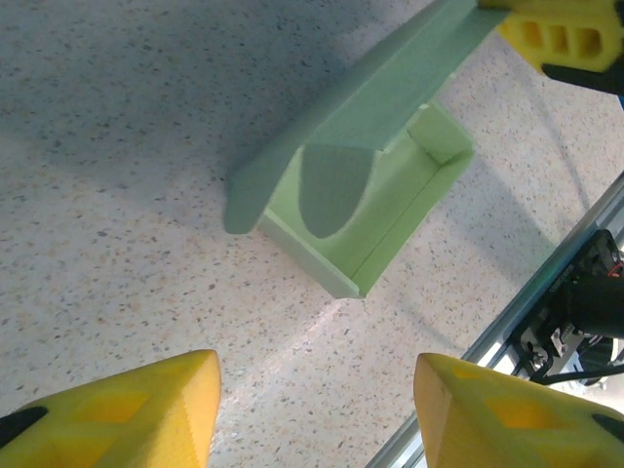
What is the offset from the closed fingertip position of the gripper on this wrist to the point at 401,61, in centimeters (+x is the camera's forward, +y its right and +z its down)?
(5.3, 3.3, -10.0)

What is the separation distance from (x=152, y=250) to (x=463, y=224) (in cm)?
27.1

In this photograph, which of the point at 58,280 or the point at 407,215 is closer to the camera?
the point at 58,280

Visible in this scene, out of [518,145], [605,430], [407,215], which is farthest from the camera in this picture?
[518,145]

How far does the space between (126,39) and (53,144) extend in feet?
0.27

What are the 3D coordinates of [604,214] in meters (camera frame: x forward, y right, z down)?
(0.455, 0.354, -0.024)

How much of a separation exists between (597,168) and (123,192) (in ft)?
1.69

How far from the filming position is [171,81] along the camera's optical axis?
25.1 cm

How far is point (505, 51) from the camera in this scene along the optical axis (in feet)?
1.29

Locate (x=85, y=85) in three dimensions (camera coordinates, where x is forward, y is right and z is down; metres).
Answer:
(0.229, -0.138, -0.090)

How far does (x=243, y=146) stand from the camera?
10.60 inches

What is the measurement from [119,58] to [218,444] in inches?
10.21

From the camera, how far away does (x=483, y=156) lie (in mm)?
372

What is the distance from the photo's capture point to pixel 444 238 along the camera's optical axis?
345 millimetres

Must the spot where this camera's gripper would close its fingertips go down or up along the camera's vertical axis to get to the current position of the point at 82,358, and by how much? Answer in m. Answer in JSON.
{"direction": "down", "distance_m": 0.039}

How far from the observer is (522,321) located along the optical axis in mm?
381

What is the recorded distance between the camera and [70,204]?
22.3cm

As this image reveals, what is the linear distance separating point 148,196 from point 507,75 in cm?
37.3

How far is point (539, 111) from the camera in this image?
41.4 cm

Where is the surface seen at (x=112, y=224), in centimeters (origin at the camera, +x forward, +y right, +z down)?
(23.2, -12.2, -0.5)

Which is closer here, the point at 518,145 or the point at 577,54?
the point at 577,54

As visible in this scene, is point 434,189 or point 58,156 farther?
point 434,189

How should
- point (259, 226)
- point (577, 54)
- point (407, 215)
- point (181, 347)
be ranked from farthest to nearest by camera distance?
1. point (407, 215)
2. point (259, 226)
3. point (181, 347)
4. point (577, 54)

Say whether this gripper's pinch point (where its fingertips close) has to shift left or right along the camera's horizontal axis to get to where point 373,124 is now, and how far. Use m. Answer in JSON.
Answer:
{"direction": "right", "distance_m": 0.019}

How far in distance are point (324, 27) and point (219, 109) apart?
0.377 feet

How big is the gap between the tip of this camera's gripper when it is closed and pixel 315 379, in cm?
20.6

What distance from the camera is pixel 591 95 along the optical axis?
0.46 m
